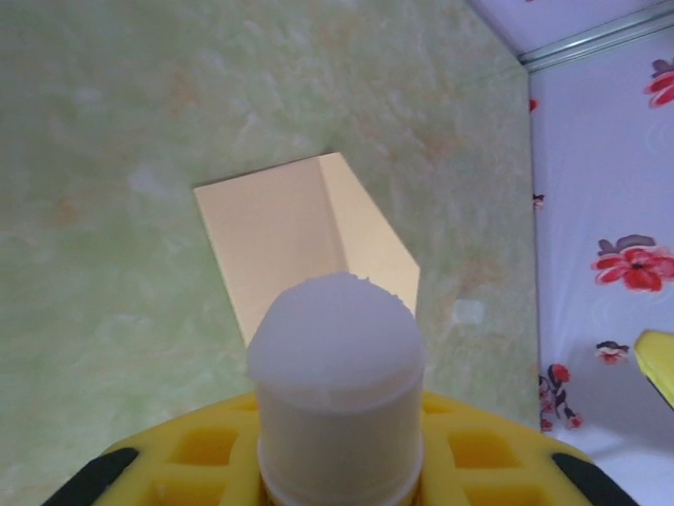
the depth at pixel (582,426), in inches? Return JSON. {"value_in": 25.9}
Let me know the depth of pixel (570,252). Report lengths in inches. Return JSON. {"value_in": 26.9}
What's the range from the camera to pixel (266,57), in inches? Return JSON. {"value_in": 11.1}
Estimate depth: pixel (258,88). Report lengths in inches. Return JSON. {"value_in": 10.9}
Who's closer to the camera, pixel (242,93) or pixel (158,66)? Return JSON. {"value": "pixel (158,66)"}
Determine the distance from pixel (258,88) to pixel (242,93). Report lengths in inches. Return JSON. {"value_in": 0.6}
